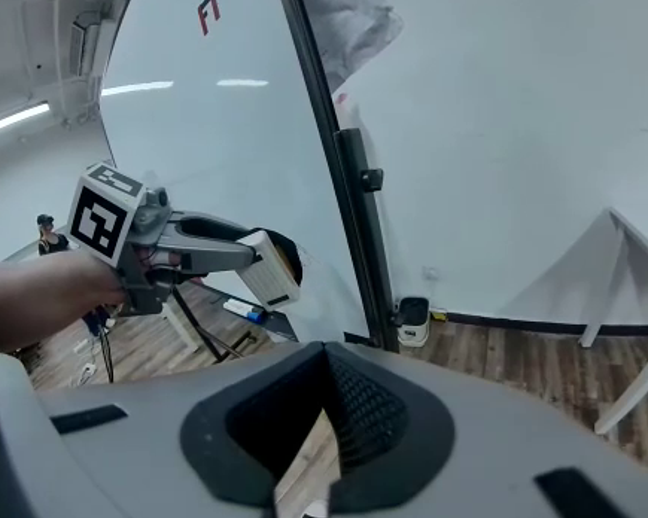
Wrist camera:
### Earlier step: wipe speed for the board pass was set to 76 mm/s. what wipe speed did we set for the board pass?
76 mm/s

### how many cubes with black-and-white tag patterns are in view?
There is one tag cube.

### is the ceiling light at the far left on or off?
The ceiling light is on.

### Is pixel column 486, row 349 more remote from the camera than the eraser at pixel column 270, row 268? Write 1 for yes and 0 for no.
1

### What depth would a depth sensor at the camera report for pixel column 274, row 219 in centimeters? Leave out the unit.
34.2

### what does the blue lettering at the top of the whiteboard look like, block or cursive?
It's red, not blue; block strokes.

